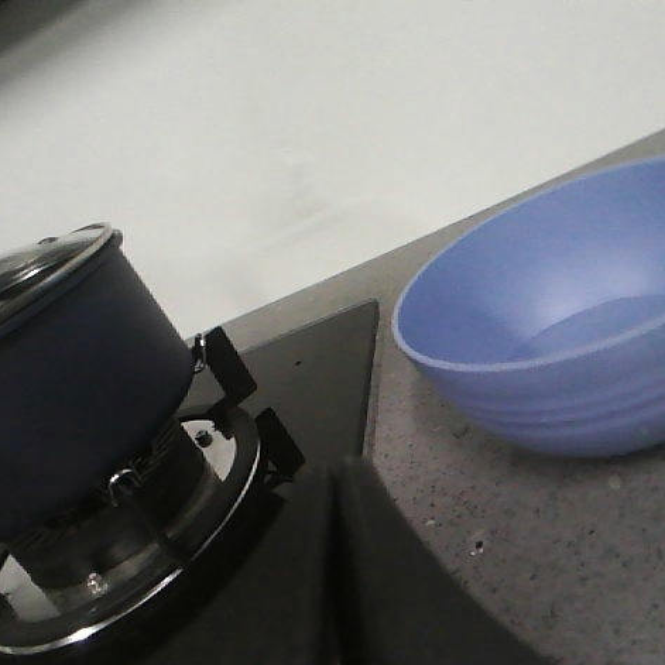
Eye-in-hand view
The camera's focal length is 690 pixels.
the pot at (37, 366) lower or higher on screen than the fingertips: higher
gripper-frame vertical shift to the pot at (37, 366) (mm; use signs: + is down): 47
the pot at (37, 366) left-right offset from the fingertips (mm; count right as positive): -125
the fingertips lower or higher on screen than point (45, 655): higher
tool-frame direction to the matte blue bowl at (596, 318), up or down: down
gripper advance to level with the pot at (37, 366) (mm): 167
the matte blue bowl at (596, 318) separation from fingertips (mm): 250
